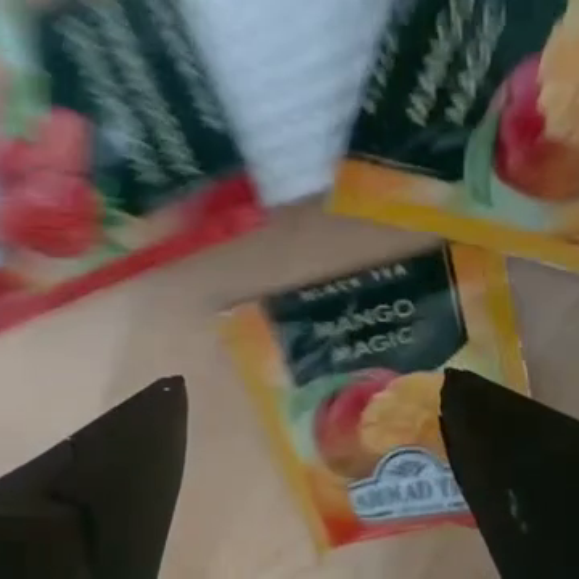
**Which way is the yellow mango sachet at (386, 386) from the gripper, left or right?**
right

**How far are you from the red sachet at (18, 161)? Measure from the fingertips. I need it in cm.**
7

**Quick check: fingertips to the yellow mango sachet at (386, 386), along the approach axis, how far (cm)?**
1

